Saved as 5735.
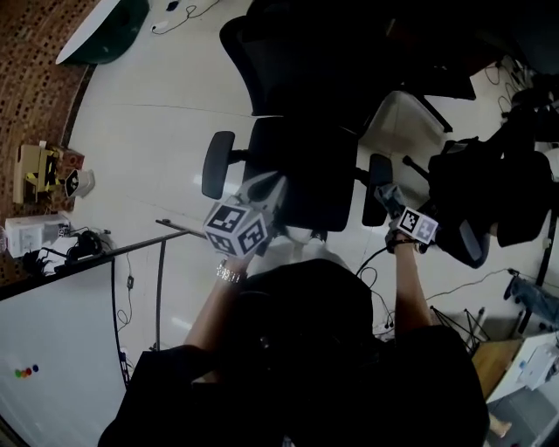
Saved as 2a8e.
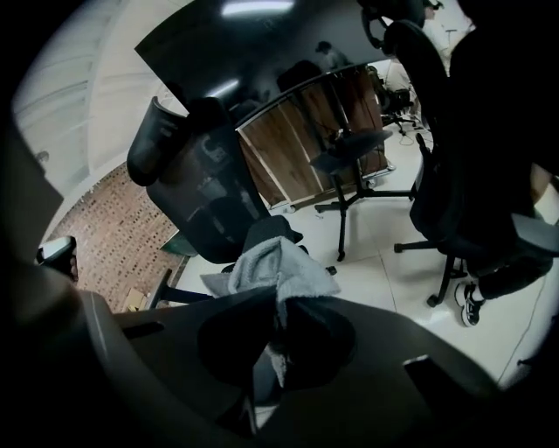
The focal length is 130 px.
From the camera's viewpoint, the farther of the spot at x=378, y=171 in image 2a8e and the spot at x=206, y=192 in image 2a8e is the spot at x=378, y=171 in image 2a8e.
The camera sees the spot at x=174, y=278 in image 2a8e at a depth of two hundred five centimetres.
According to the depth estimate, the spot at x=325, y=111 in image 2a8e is seventy-one centimetres from the camera.
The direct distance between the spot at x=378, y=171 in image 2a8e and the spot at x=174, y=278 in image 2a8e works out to three hundred forty-seven centimetres.
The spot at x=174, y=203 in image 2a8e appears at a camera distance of forty-four centimetres.
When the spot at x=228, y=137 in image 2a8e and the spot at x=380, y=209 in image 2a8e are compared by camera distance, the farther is the spot at x=380, y=209 in image 2a8e.
